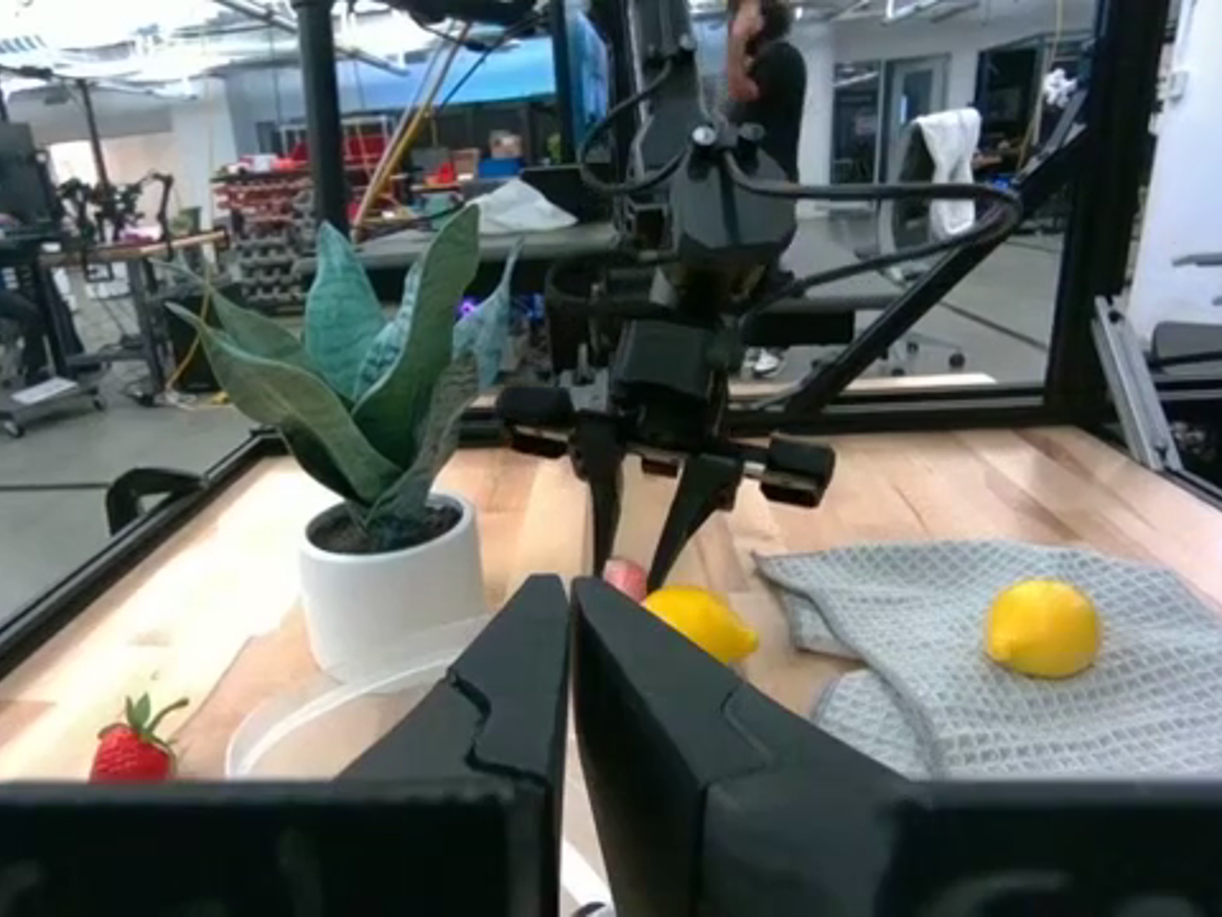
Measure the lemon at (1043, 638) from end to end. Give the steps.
Actual size: about 4.0 cm
Edge pixels: (1043, 582), (1043, 676)
Size in pixels = 676 - 582 = 94 px
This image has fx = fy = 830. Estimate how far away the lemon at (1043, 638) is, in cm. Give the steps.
Distance = focal length * actual size / size in pixels = 830 * 4.0 / 94 = 35.3 cm
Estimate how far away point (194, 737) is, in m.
0.379
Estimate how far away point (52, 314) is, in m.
3.835
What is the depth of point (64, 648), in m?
0.461
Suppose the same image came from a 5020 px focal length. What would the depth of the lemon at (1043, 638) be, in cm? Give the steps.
Distance = focal length * actual size / size in pixels = 5020 * 4.0 / 94 = 213.6 cm
